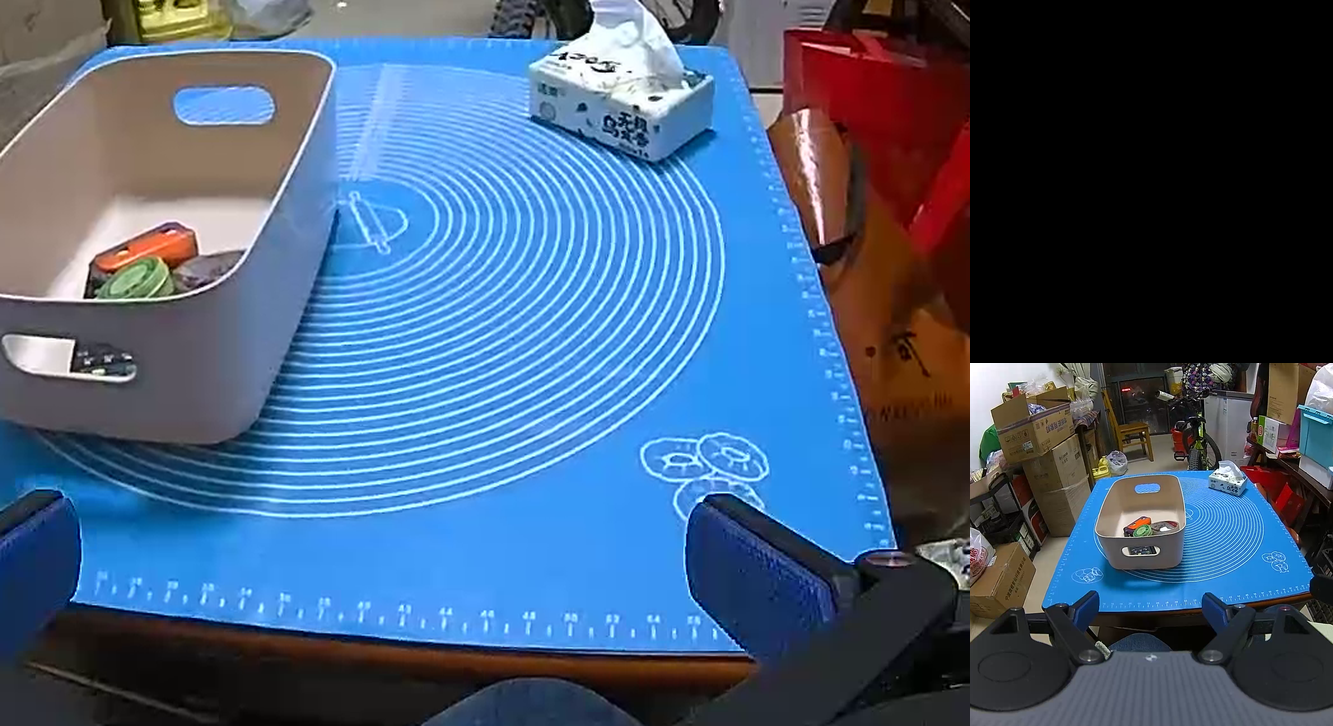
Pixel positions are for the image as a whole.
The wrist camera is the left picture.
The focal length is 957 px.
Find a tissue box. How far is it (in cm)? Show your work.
Pixel: (622, 109)
Endpoints: (582, 137), (673, 43)
Apparent size = √((673 − 582)² + (137 − 43)²) = 131 px
Physical size ≈ 10.8 cm
Distance = focal length × physical size / apparent size = 957 × 10.8 / 131 = 78.9 cm
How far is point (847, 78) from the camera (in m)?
1.263
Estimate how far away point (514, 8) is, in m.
1.025
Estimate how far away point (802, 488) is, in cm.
47.7
